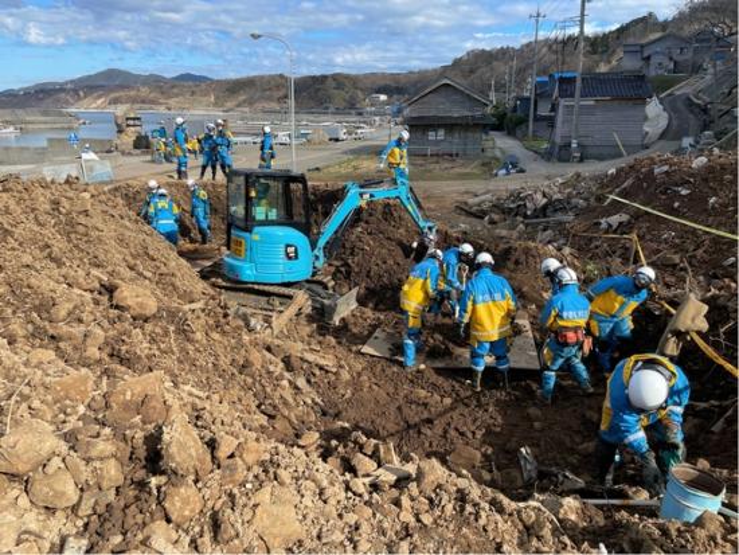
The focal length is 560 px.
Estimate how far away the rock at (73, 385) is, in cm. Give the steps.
Endpoints: (51, 387), (94, 387)
Actual span: about 35.3 cm
Span in pixels = 94 - 51 = 43 px
Distance from the camera = focal length * actual span / span in pixels = 560 * 35.3 / 43 = 459.7 cm
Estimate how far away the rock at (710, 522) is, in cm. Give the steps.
Endpoints: (699, 516), (724, 532)
Actual span: about 19.8 cm
Span in pixels = sqrt((724 - 699)^2 + (532 - 516)^2) = 30 px
Distance from the camera = focal length * actual span / span in pixels = 560 * 19.8 / 30 = 369.6 cm
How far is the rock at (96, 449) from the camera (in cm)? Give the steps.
Endpoints: (75, 449), (117, 449)
Actual span: about 29.9 cm
Span in pixels = 117 - 75 = 42 px
Distance from the camera = focal length * actual span / span in pixels = 560 * 29.9 / 42 = 398.7 cm
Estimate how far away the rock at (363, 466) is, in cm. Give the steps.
Endpoints: (350, 464), (377, 464)
Actual span: about 22.3 cm
Span in pixels = 377 - 350 = 27 px
Distance from the camera = focal length * actual span / span in pixels = 560 * 22.3 / 27 = 462.5 cm
